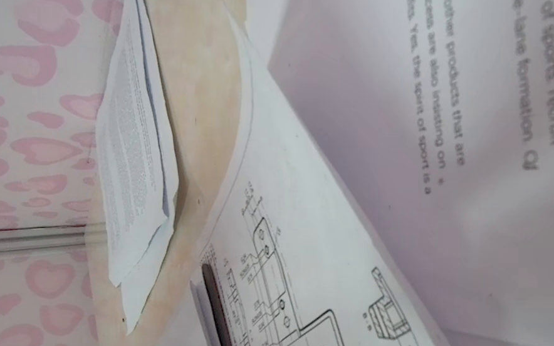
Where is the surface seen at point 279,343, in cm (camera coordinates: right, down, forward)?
(0.2, 7.2, 18.9)

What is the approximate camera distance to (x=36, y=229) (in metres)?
0.92

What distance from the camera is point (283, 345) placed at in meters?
0.19

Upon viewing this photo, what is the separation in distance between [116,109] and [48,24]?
9.4cm

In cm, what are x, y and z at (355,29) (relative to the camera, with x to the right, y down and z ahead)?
(2.6, -4.2, 13.7)

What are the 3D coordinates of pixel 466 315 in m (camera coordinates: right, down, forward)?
(0.047, 0.033, 0.094)

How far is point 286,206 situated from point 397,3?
0.294 ft

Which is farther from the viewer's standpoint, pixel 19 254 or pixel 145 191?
pixel 19 254

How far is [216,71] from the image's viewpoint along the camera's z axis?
24.9 centimetres

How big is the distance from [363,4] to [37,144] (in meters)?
0.64

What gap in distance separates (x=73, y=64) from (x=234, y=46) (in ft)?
1.26

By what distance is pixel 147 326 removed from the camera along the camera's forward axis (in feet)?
1.47

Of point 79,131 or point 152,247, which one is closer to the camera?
point 152,247

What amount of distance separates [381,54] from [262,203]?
0.312ft

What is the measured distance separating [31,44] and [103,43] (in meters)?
0.06

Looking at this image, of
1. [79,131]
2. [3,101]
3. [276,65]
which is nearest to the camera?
[276,65]

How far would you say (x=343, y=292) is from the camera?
14.2 cm

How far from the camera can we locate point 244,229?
22.2cm

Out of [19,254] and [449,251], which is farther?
[19,254]

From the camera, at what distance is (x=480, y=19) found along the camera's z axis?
0.306 feet

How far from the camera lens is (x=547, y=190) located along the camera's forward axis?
0.08m

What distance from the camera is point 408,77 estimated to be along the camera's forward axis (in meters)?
0.12

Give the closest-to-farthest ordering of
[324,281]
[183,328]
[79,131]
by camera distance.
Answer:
1. [324,281]
2. [183,328]
3. [79,131]
